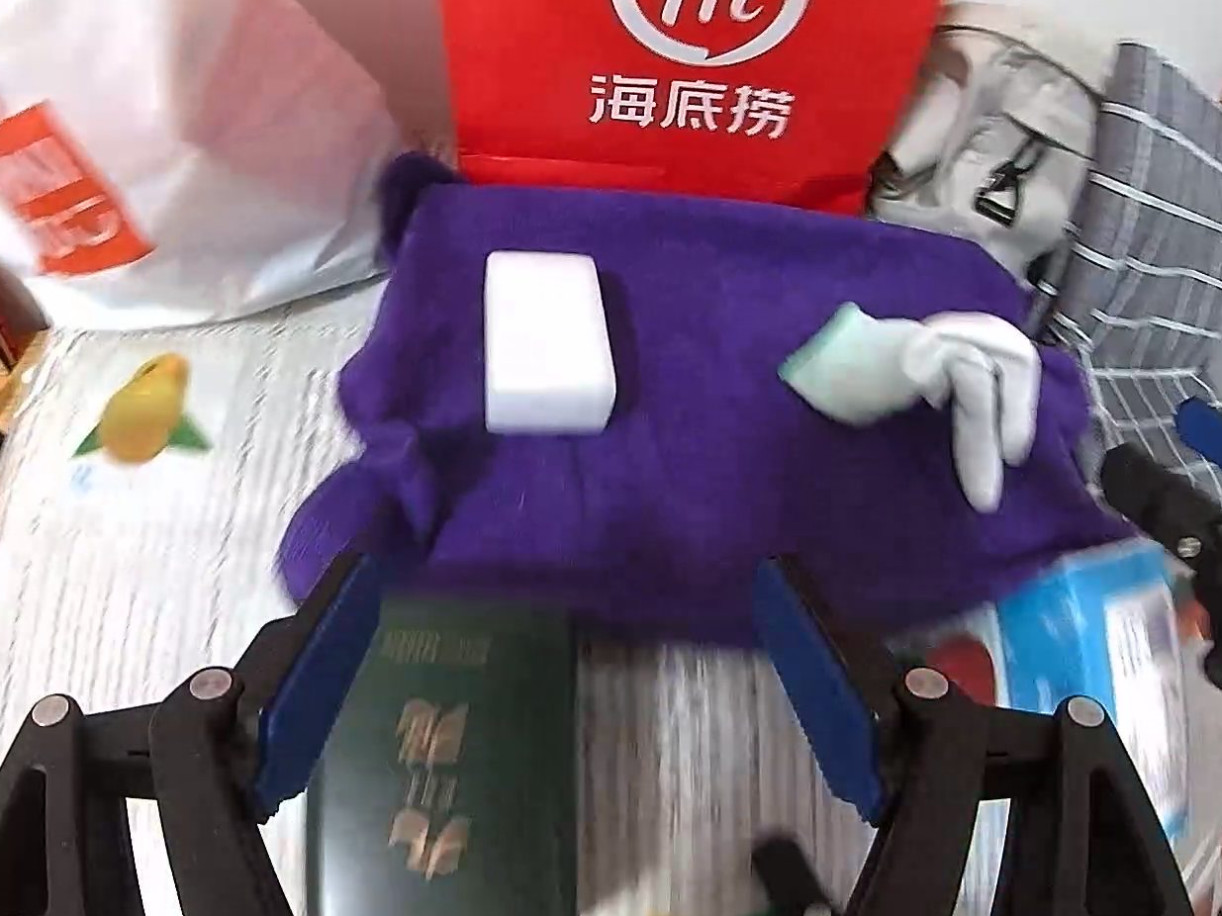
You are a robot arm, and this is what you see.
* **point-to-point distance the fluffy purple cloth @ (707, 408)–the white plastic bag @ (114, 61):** 275 mm
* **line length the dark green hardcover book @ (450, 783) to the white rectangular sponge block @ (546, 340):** 166 mm
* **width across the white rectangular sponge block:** 51 mm
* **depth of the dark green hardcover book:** 137 mm
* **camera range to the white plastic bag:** 132 mm
